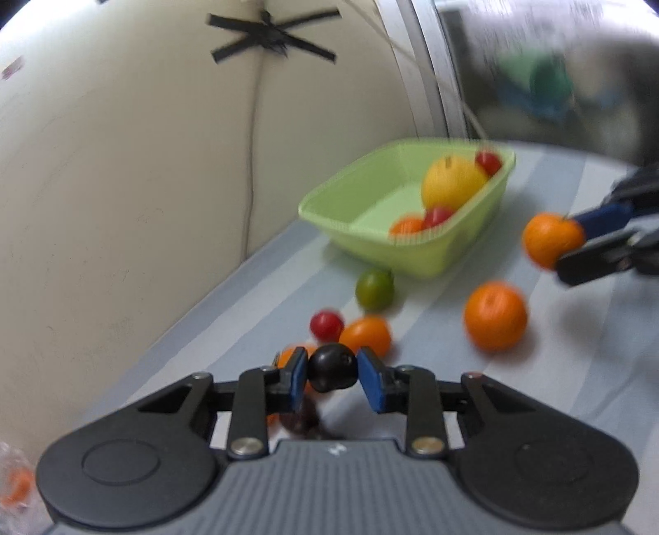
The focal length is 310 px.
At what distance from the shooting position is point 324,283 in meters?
0.29

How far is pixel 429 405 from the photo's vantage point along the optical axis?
0.262 ft

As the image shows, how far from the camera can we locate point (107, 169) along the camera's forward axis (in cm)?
25.0

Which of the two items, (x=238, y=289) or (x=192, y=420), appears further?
(x=238, y=289)

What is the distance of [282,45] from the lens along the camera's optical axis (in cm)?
32.6

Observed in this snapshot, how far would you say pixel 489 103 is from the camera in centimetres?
46.6

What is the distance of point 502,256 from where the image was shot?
229 millimetres

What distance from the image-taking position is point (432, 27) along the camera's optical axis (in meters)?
0.40

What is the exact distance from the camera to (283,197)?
0.42m

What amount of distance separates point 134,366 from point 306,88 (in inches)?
17.60

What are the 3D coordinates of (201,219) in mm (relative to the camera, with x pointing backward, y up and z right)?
(-349, 78, -168)

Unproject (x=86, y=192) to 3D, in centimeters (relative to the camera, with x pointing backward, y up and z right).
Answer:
(-24.1, 9.8, -27.4)

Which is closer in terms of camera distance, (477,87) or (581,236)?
(581,236)

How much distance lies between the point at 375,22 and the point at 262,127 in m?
0.33

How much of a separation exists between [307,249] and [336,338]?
0.516 ft

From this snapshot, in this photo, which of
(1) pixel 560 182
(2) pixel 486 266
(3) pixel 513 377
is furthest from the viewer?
(1) pixel 560 182

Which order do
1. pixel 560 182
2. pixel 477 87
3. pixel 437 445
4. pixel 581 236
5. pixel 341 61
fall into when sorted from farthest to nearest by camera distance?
pixel 477 87, pixel 341 61, pixel 560 182, pixel 581 236, pixel 437 445

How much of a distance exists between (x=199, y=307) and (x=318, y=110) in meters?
0.33

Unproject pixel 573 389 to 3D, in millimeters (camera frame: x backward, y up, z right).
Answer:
(-133, -63, 140)

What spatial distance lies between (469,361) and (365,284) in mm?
95

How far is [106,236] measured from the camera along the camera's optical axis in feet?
0.89

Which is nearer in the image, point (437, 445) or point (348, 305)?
point (437, 445)

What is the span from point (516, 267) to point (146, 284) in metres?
0.39
